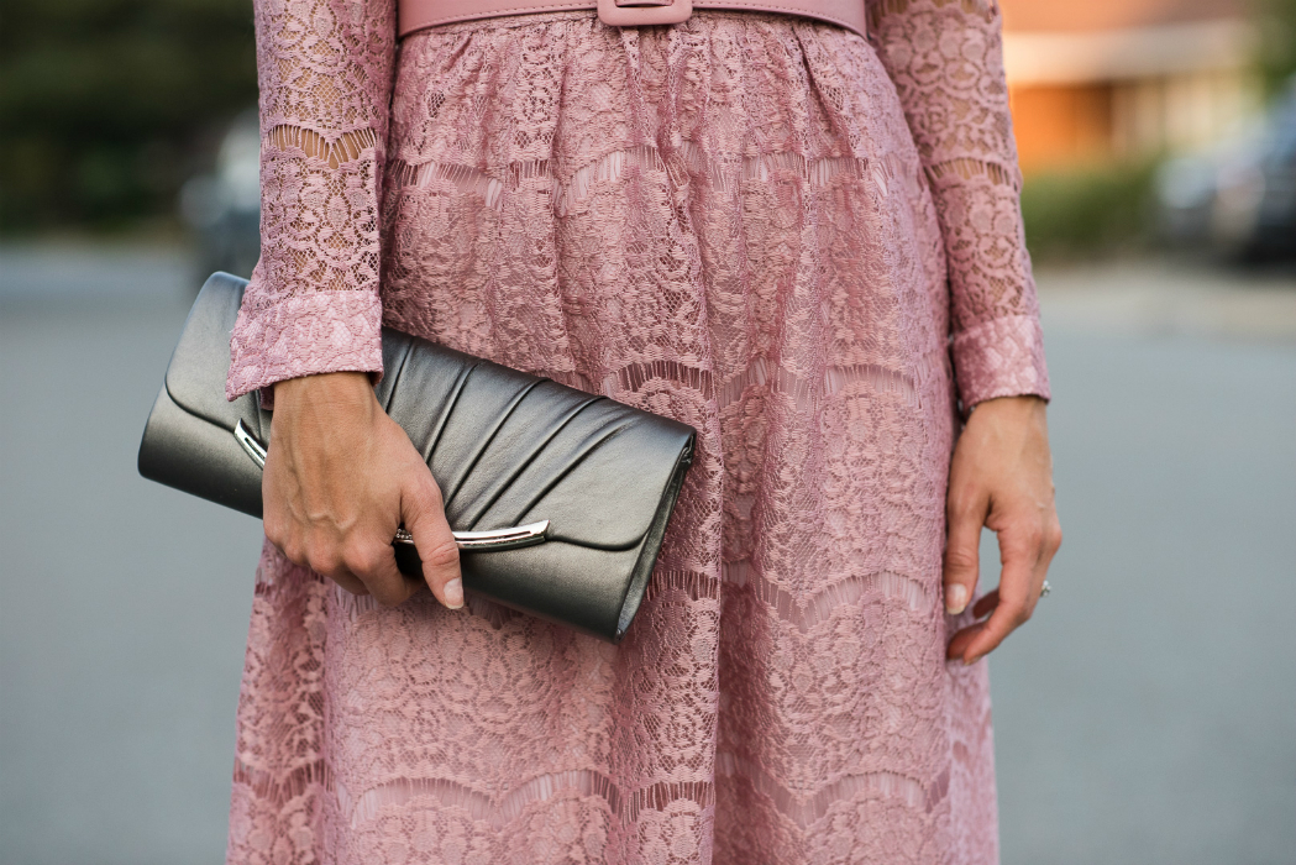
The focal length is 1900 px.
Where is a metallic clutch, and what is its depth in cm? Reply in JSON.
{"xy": [484, 456], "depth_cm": 93.6}
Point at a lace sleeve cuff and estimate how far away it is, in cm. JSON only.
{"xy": [305, 337], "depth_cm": 91.9}
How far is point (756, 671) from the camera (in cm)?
100.6
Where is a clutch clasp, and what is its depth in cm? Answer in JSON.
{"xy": [403, 538], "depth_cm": 91.7}
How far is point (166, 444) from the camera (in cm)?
98.6
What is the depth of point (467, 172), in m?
0.966
